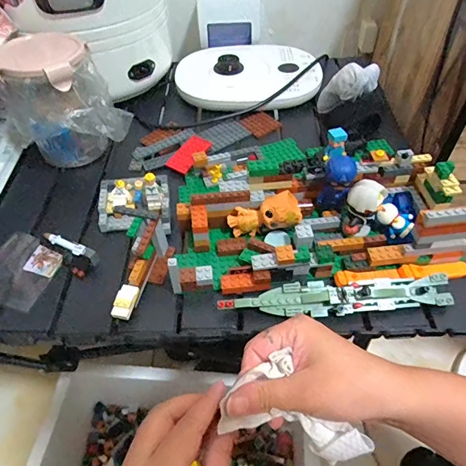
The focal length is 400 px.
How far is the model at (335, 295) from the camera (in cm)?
37.8
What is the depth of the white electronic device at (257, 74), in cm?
64.2
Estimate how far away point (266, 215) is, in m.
0.41
